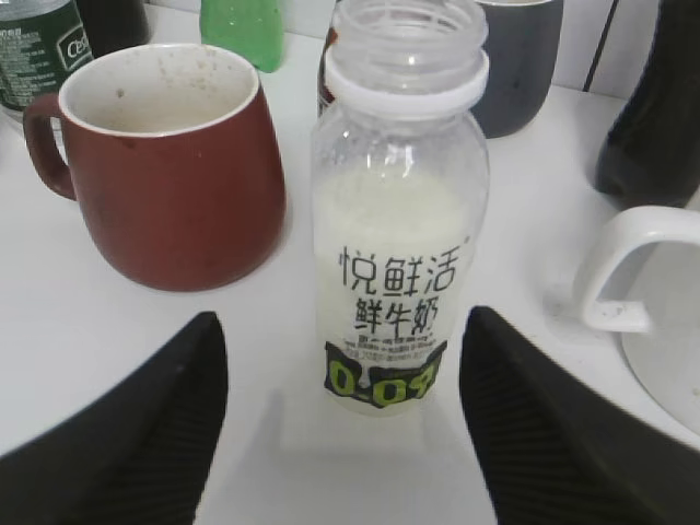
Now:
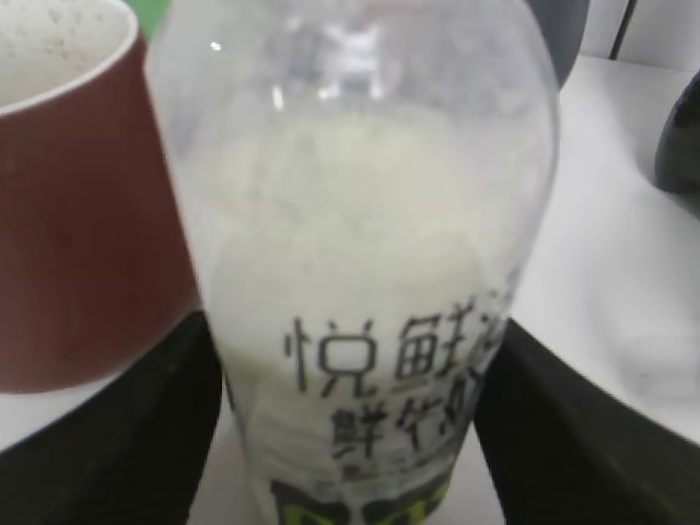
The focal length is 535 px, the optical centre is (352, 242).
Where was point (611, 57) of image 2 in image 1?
[584, 89]
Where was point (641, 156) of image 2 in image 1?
[588, 167]
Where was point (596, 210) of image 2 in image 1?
[547, 204]
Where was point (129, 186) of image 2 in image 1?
[248, 174]
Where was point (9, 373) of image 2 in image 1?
[170, 282]
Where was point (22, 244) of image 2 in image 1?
[194, 203]
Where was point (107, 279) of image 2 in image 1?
[232, 227]
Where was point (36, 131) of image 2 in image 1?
[210, 143]
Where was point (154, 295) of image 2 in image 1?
[254, 241]
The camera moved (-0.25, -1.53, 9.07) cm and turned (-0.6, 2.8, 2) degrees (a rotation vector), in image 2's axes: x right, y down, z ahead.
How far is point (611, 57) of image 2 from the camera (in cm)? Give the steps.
Same point in image 1: (584, 89)
Lens distortion: small
With the camera's turn undone = (584, 89) rotated by (0.6, -2.8, -2) degrees = (549, 79)
Disparity in x = 549 - 611 = -62 px
Pixels from centre = 549 - 352 = 197 px
Depth = (focal length × move right - pixels from centre × move ahead) / disparity = (535 × (-0.25) - 197 × 9.07) / (-62) = (-133.75 - 1786.79) / (-62) = -1920.54 / (-62) = 31.0 cm
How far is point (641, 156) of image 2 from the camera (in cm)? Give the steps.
Same point in image 1: (588, 167)
Lens distortion: small
With the camera's turn undone = (588, 167) rotated by (0.6, -2.8, -2) degrees = (555, 155)
Disparity in x = 555 - 641 = -86 px
Pixels from centre = 555 - 352 = 203 px
Depth = (focal length × move right - pixels from centre × move ahead) / disparity = (535 × (-0.25) - 203 × 9.07) / (-86) = (-133.75 - 1841.21) / (-86) = -1974.96 / (-86) = 23.0 cm
